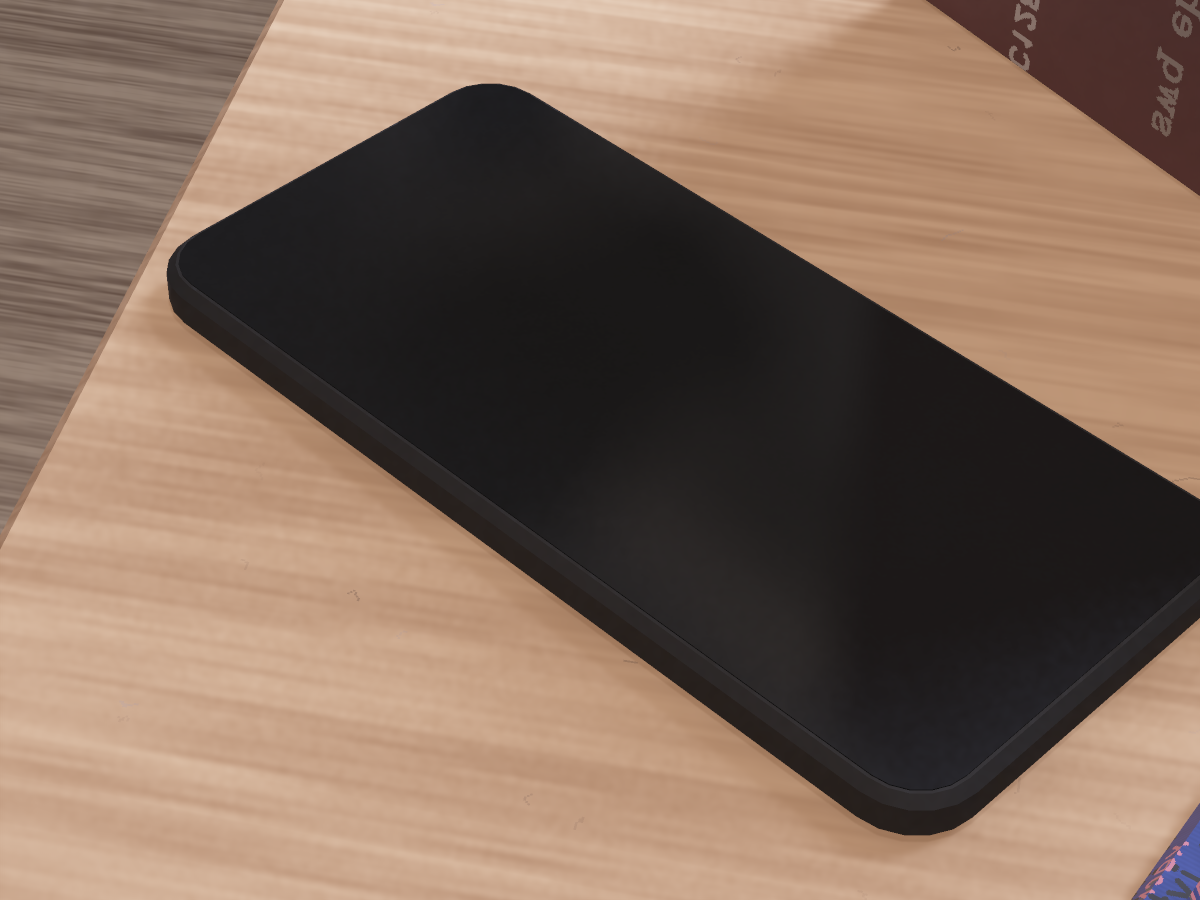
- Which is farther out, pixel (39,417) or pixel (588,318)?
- pixel (39,417)
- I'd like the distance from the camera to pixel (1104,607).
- 36.3 centimeters
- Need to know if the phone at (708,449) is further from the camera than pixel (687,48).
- no
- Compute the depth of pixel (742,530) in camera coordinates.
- 37.2 centimeters
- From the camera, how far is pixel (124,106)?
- 162.9 centimeters
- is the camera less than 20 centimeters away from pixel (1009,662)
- no
